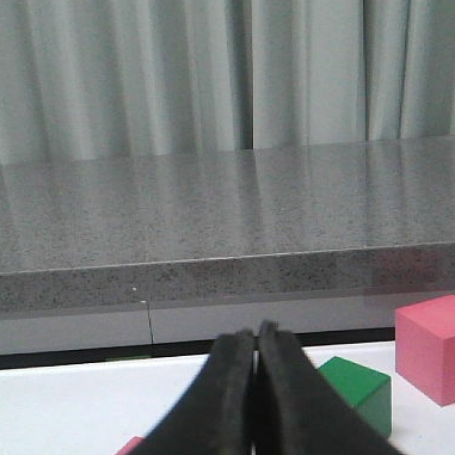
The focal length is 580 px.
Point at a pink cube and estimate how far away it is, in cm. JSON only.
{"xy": [450, 342], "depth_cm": 44.8}
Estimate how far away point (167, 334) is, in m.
0.58
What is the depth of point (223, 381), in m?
0.10
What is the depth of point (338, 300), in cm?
55.9
